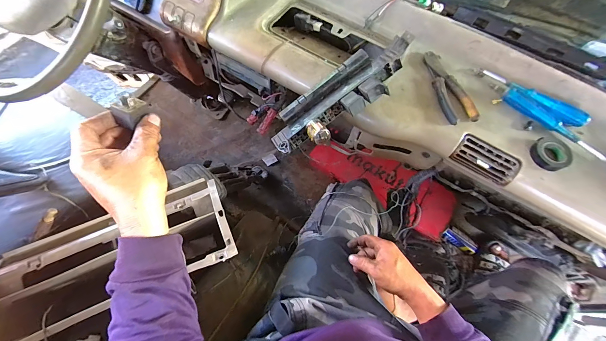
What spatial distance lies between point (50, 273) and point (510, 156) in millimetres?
863

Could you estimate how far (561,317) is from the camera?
49.1 centimetres

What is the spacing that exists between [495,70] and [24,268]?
0.957m

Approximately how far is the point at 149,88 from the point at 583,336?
8.194 ft

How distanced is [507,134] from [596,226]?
0.214 meters

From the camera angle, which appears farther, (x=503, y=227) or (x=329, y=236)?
(x=503, y=227)

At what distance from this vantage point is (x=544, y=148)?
0.490 m

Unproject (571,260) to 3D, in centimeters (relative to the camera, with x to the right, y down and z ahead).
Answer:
(71.9, 24.2, 75.1)

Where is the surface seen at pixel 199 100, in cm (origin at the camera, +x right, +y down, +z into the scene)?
(-43.4, -29.4, 117.8)

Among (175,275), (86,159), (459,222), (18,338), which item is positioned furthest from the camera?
(459,222)

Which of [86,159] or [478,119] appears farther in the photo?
[478,119]

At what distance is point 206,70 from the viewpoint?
0.782 metres

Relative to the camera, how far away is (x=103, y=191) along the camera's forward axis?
29.6cm

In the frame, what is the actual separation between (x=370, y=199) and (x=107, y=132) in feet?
1.717

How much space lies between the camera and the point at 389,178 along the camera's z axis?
94.4 centimetres

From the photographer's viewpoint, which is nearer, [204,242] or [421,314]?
[421,314]

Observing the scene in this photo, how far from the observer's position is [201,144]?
111.7 centimetres

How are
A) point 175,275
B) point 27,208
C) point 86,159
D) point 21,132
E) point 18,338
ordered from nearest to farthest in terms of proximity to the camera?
point 86,159 < point 175,275 < point 18,338 < point 27,208 < point 21,132

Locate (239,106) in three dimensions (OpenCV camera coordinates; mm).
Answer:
(-255, -257, 1133)

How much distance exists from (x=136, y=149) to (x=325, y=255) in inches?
15.39

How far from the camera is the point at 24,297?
0.487 metres

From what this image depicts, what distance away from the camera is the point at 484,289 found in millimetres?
554

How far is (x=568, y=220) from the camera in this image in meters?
0.507
